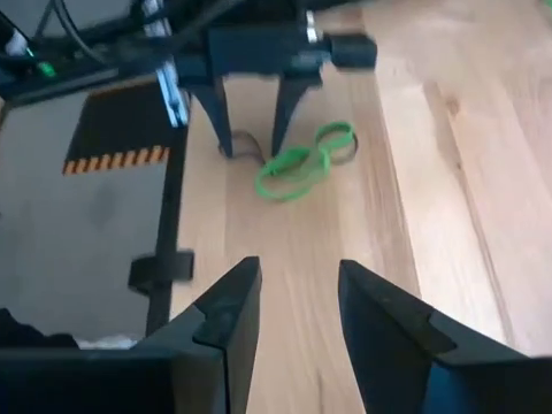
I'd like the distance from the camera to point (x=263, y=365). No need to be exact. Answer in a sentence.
From the lens, point (x=263, y=365) is about 10 in away.
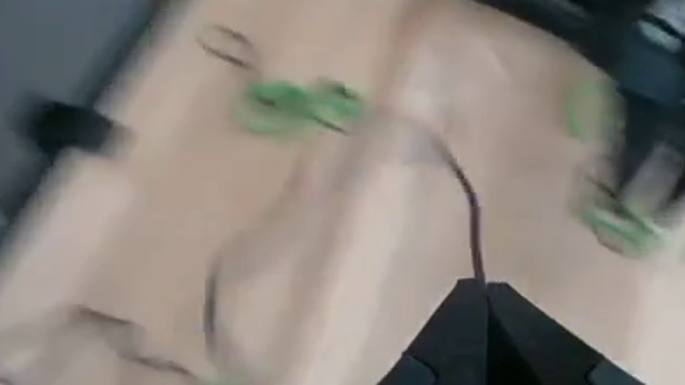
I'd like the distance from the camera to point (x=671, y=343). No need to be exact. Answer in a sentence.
From the lens, point (x=671, y=343) is about 16 in away.
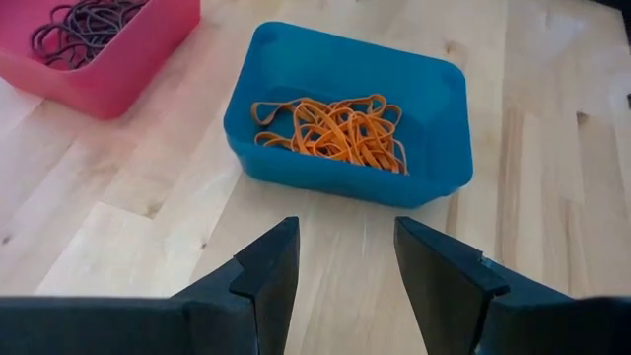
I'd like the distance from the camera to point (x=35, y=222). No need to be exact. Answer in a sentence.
From the lens, point (x=35, y=222) is about 9 in away.
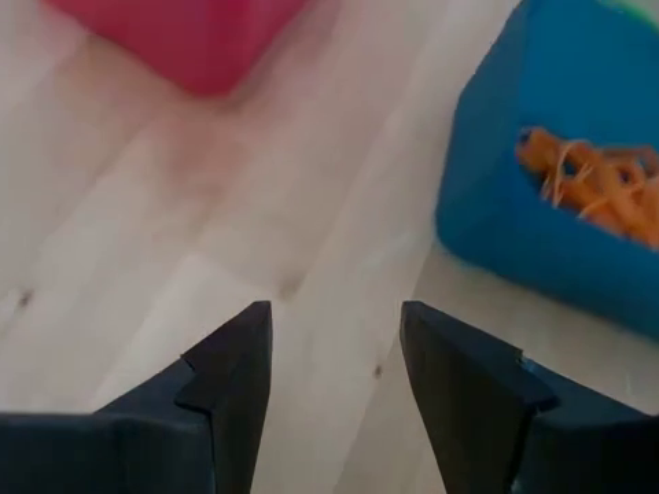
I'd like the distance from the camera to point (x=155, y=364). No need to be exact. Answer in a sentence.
From the lens, point (x=155, y=364) is about 6 in away.
